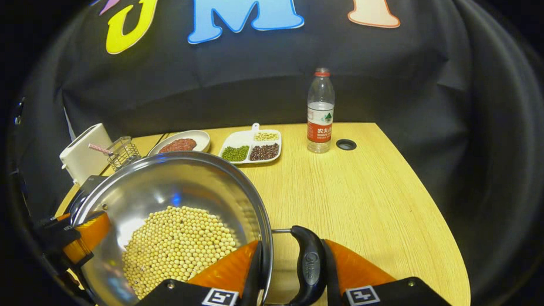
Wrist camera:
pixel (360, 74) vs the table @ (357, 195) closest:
The table @ (357, 195)
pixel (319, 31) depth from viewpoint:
43 cm
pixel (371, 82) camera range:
49 cm
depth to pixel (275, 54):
49 cm
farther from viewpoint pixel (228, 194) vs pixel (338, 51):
Pixel (338, 51)
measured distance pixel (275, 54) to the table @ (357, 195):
47 cm
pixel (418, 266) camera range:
17 cm
